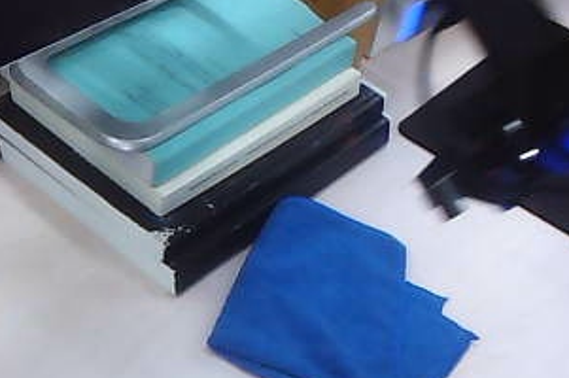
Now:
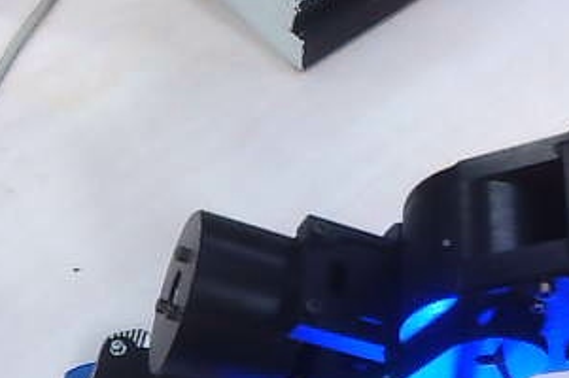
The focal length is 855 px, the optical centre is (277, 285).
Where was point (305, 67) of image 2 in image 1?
[178, 292]
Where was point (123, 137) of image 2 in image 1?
[3, 375]
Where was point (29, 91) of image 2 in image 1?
out of view
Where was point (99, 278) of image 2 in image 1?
out of view
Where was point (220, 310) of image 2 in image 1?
moved
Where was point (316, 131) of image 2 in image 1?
[192, 352]
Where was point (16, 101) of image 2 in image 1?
out of view
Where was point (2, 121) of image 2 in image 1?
out of view
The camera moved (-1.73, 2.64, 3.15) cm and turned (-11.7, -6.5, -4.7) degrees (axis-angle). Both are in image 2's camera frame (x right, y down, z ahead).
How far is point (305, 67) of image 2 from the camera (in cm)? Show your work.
Match in image 1: (178, 292)
Lens distortion: small
Without the rotation = (178, 292) rotated by (11.7, 6.5, 4.7) degrees = (282, 111)
Disparity in y = 111 − 67 = 44 px
Pixels from centre = 111 − 285 = -174 px
Depth = (focal length × move down − pixels from centre × move ahead) / disparity = (855 × 2.64 − (-174) × 3.15) / 44 = (2257.2 − (-548.1)) / 44 = 2805.3 / 44 = 63.8 cm
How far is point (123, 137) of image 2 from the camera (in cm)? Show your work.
Match in image 1: (3, 375)
Lens distortion: small
Without the rotation = (3, 375) rotated by (11.7, 6.5, 4.7) degrees = (107, 181)
Disparity in y = 181 − 137 = 44 px
Pixels from centre = 181 − 285 = -104 px
Depth = (focal length × move down − pixels from centre × move ahead) / disparity = (855 × 2.64 − (-104) × 3.15) / 44 = (2257.2 − (-327.6)) / 44 = 2584.8 / 44 = 58.7 cm
